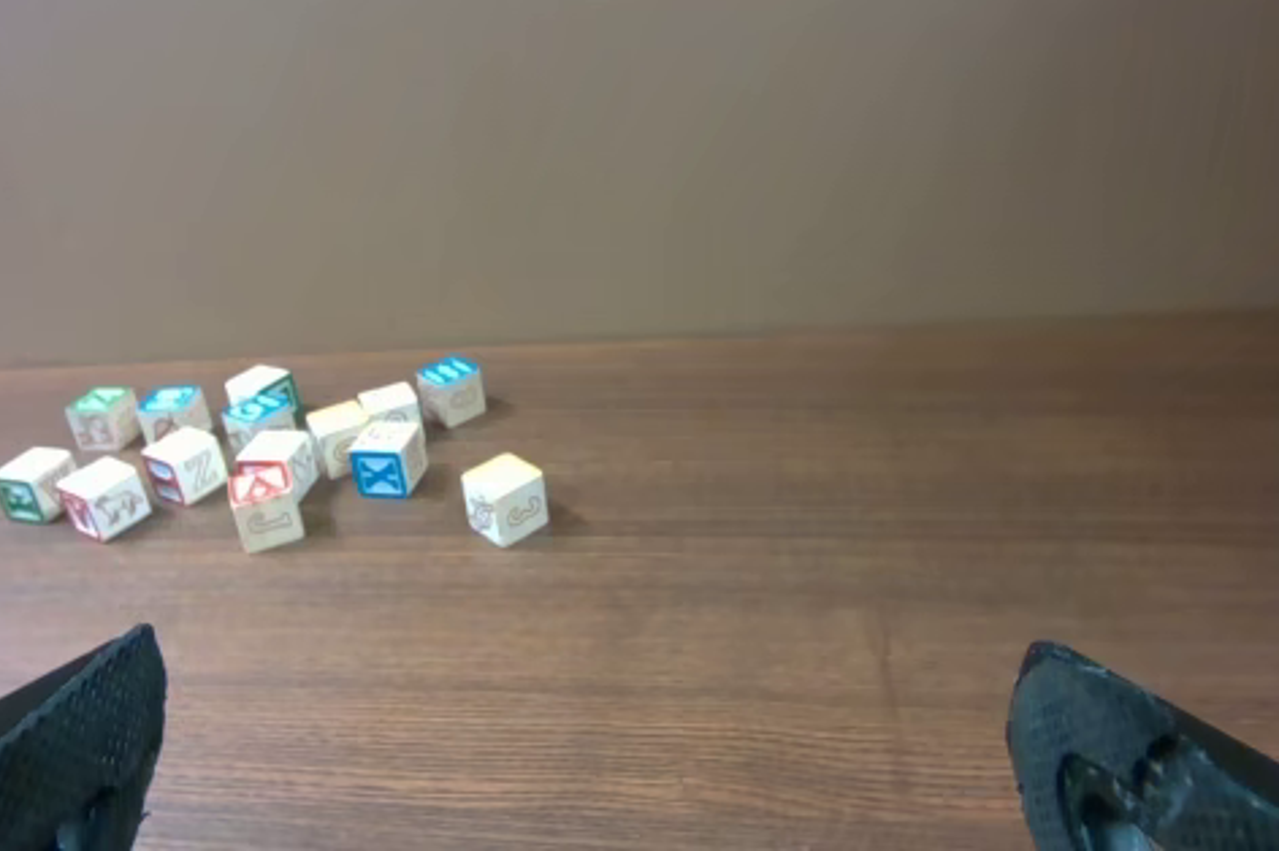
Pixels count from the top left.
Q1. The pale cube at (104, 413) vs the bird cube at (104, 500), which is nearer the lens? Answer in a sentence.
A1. Of the pale cube at (104, 413) and the bird cube at (104, 500), nearest the camera position is the bird cube.

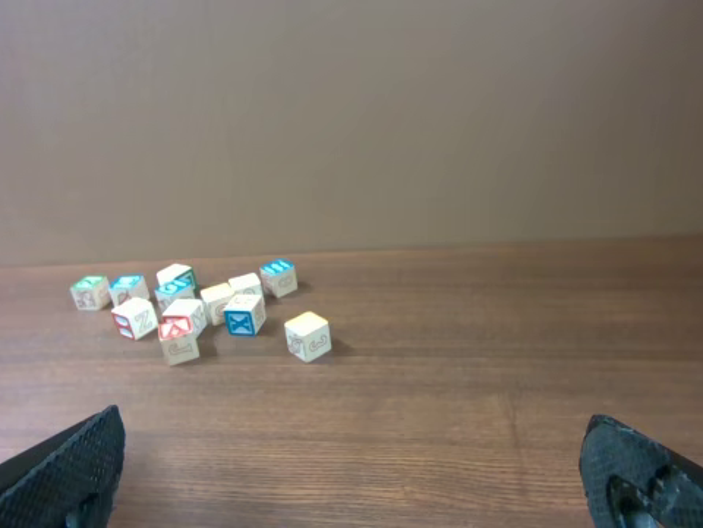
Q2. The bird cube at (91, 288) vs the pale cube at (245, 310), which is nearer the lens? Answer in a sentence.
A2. Of the bird cube at (91, 288) and the pale cube at (245, 310), nearest the camera position is the pale cube.

